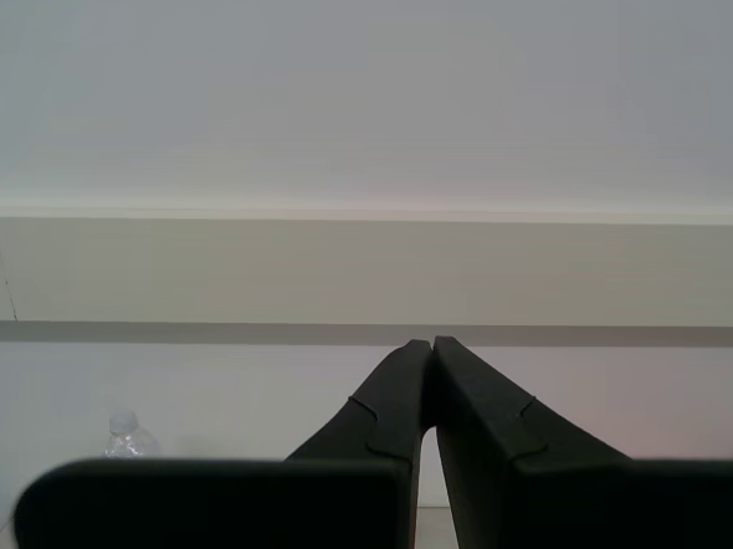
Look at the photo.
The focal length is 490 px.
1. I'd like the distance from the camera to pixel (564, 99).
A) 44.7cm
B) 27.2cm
A
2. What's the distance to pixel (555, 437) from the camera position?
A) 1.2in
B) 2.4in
B
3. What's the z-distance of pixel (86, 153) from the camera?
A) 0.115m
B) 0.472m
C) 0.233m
B
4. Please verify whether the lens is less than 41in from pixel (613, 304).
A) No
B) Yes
B
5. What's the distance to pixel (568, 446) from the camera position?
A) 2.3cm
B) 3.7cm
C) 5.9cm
C
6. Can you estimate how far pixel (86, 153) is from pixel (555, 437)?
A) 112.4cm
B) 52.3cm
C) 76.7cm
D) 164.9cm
B
